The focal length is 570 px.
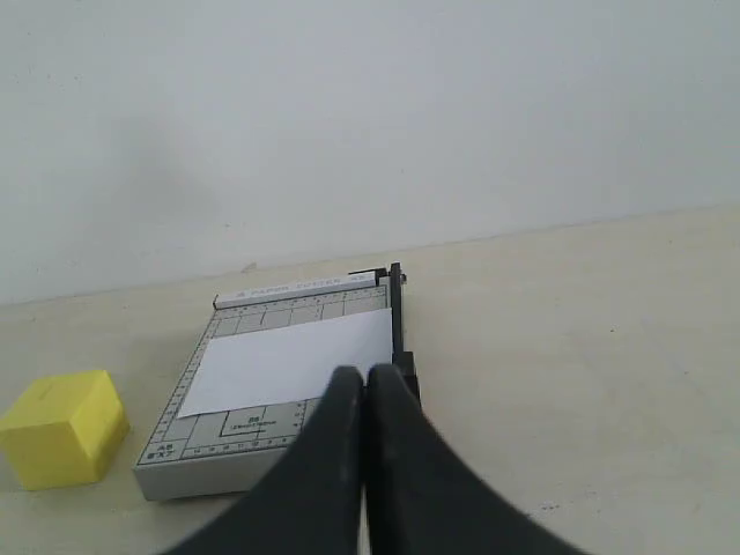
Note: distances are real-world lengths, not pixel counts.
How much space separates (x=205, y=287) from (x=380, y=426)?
0.647 meters

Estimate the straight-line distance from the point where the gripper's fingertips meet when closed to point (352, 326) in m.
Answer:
0.369

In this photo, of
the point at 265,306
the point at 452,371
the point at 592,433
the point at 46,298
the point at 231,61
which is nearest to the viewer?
the point at 592,433

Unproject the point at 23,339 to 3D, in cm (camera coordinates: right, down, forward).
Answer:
(-39.9, 10.0, 66.6)

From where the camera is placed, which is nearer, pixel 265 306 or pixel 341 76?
pixel 265 306

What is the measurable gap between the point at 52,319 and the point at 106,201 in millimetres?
159

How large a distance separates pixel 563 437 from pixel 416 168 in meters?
0.363

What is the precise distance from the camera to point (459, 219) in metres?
0.689

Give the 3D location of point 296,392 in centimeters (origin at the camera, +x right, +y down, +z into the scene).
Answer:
(-5.3, 10.3, 41.8)

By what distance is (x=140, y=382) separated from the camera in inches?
21.13

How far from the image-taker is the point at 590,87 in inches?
24.14

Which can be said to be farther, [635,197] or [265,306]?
[635,197]

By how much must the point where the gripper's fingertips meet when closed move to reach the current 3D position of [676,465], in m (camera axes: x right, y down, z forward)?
(0.187, 0.097, 0.228)

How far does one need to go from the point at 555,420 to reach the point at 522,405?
0.027 meters

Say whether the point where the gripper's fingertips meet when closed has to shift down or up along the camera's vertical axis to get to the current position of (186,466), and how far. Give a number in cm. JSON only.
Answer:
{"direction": "down", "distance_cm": 10.9}

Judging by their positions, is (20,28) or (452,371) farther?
(20,28)

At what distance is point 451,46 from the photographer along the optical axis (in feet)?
1.965

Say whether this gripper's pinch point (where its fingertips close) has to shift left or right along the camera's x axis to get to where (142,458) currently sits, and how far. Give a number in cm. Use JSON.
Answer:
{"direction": "left", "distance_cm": 15.2}

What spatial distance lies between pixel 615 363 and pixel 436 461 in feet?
1.332

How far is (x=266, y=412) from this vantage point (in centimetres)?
40.5

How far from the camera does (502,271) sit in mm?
603

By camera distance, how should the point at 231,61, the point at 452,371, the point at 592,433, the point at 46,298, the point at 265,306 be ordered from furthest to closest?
1. the point at 46,298
2. the point at 231,61
3. the point at 265,306
4. the point at 452,371
5. the point at 592,433

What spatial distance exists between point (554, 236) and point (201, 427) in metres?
0.441

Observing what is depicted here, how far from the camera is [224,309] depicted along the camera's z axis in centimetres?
56.4

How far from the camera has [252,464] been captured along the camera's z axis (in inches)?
14.88

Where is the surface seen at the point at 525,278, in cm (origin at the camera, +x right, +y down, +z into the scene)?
(16.0, 2.6, 58.2)

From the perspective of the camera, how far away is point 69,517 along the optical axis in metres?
0.399
